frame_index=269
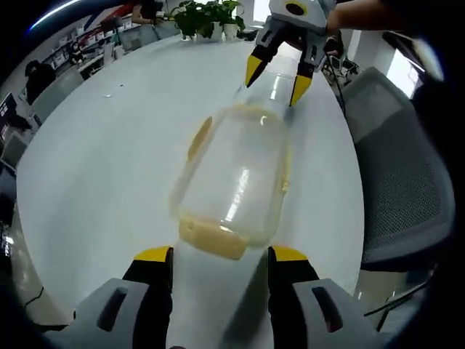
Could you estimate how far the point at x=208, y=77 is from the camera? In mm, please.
approximately 299 mm

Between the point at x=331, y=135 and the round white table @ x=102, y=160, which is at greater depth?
the point at x=331, y=135

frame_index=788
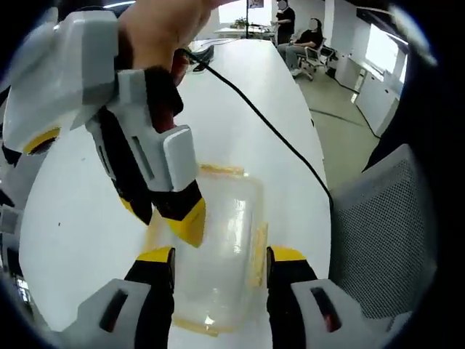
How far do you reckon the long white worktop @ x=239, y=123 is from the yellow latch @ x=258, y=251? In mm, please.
approximately 258 mm

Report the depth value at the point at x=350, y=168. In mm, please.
approximately 1187 mm

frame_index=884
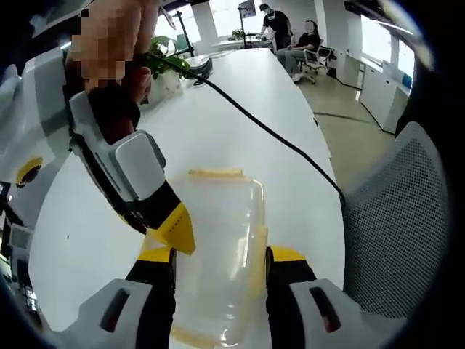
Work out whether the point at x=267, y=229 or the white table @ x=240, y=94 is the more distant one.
the white table @ x=240, y=94

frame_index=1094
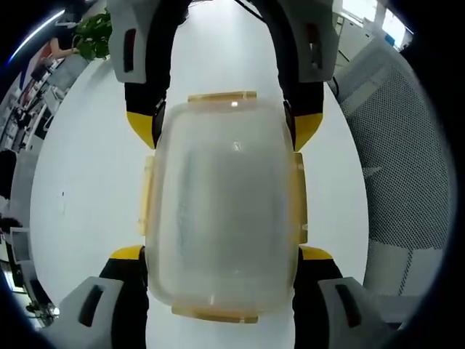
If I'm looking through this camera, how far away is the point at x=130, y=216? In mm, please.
approximately 175 mm

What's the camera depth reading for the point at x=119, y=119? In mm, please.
approximately 234 mm

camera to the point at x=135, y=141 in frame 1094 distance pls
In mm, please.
approximately 209 mm

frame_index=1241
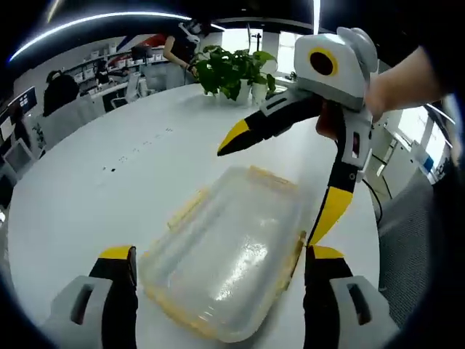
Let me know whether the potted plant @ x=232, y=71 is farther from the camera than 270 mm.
yes

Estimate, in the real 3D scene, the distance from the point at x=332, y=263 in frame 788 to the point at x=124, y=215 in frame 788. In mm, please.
approximately 374 mm

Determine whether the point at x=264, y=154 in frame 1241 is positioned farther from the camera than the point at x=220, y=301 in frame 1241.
yes

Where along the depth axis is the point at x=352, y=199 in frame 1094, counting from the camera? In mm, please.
approximately 150 mm

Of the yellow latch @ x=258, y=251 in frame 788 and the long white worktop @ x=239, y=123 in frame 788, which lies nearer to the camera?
the yellow latch

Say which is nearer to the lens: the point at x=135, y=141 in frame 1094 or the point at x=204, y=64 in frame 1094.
the point at x=135, y=141 in frame 1094

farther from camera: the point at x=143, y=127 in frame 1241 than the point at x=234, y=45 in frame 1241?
no

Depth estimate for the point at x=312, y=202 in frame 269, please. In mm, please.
approximately 155 mm

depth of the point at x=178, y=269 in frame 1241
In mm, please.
approximately 158 mm

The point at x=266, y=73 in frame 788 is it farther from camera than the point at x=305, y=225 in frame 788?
yes

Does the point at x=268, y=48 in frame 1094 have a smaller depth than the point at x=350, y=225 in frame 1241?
no

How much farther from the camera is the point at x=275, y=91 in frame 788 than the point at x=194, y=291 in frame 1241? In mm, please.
270 mm

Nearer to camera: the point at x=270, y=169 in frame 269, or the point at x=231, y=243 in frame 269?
the point at x=231, y=243 in frame 269

